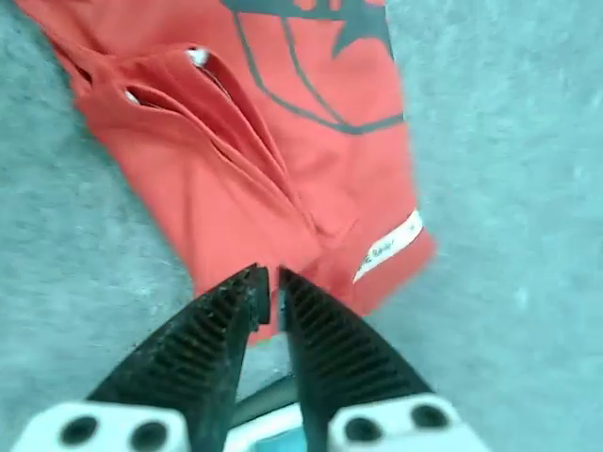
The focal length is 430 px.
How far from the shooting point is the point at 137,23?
171 mm

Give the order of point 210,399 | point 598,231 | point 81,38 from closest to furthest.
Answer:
1. point 210,399
2. point 81,38
3. point 598,231

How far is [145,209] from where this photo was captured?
7.98 inches

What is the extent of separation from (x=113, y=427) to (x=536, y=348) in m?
0.294

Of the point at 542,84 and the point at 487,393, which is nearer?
the point at 542,84

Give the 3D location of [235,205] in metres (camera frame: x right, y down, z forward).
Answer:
(-0.027, -0.006, 0.188)

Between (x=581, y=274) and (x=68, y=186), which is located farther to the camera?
(x=581, y=274)

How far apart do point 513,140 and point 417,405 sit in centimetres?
20.1

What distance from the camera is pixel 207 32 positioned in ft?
0.595

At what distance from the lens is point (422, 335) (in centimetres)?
26.3

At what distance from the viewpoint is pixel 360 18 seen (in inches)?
7.65

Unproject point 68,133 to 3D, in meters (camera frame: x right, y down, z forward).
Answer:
(-0.099, -0.038, 0.187)

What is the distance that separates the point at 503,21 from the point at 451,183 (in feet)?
0.276

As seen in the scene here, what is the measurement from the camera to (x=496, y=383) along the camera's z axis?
0.289 m

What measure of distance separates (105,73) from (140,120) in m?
0.022

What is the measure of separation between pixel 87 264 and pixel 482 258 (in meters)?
0.216

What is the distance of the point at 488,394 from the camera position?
0.954 ft

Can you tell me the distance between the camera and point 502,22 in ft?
0.706

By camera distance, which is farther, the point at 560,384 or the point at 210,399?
the point at 560,384

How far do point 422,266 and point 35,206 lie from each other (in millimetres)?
201

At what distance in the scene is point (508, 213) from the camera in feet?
0.818

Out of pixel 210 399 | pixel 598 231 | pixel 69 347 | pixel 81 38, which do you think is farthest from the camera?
pixel 598 231

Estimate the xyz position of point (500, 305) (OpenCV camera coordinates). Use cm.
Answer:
(12.8, 5.3, 26.9)
